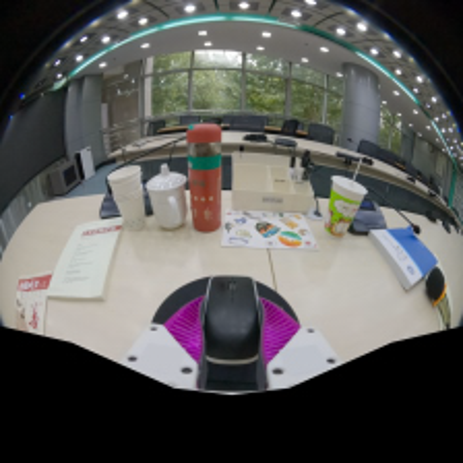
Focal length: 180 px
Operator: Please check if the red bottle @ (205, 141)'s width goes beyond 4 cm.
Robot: Yes
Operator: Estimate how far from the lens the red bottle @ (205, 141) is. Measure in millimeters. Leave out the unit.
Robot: 285
